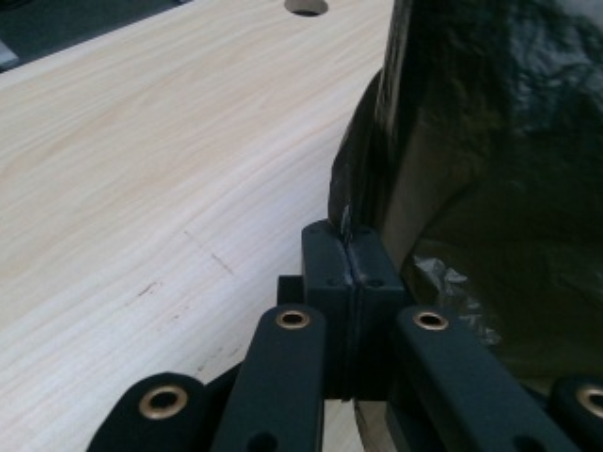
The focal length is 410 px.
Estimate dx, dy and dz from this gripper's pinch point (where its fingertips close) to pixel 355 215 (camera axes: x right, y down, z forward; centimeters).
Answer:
(0.6, -1.0, 0.0)

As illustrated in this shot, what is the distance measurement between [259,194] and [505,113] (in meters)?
0.21

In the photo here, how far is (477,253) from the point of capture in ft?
0.40

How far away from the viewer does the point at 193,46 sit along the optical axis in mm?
394

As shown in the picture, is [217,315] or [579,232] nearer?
[579,232]

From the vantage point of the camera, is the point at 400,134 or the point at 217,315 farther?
the point at 217,315

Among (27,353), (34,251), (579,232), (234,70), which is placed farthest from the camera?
(234,70)

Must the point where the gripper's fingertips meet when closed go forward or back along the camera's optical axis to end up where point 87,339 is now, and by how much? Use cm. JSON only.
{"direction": "forward", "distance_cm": 11.0}

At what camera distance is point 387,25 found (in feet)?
1.45

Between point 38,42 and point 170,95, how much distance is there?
1549mm

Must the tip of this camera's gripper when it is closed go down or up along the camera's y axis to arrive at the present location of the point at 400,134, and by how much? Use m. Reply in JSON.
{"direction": "up", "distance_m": 0.034}

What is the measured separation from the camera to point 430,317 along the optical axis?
75 mm

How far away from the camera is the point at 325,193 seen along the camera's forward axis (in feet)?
0.98

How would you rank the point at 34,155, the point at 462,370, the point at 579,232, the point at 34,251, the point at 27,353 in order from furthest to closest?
1. the point at 34,155
2. the point at 34,251
3. the point at 27,353
4. the point at 579,232
5. the point at 462,370

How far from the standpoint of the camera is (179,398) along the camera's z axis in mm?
58

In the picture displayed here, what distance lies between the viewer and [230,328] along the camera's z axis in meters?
0.23

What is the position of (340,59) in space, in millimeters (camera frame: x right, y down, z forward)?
(38, -163, 398)

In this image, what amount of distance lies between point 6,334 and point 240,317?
0.13 metres

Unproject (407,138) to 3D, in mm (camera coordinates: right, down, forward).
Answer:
(31, -25, 118)

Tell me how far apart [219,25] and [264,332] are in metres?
0.42

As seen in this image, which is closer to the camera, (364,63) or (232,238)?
(232,238)

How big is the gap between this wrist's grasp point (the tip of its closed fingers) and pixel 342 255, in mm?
19

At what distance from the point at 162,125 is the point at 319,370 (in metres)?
0.31

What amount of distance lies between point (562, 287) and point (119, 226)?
0.25m

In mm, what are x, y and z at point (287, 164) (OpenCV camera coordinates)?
(-11, -46, 312)

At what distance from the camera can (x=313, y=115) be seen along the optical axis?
348 mm

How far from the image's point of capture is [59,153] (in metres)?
0.30
